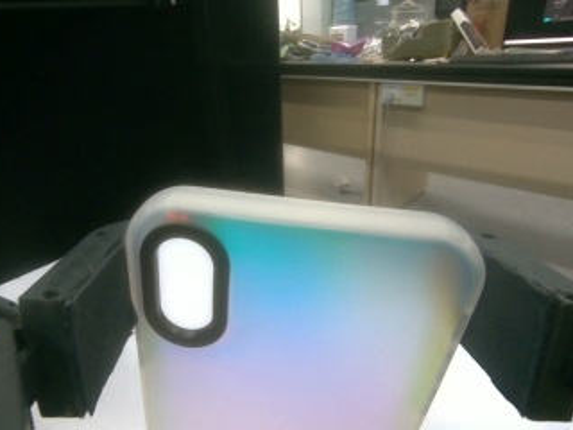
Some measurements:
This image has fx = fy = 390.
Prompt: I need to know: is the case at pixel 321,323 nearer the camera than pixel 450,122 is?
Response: Yes

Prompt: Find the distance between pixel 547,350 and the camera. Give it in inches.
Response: It's roughly 2.9in from the lens.

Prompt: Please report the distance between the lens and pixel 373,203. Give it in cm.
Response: I'd estimate 187.0cm.

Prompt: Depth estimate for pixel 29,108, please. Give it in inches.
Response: Close to 39.8in.

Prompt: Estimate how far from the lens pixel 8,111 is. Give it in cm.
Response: Estimated at 96.3cm.

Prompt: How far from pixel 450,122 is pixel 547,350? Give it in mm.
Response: It comes to 1621mm.

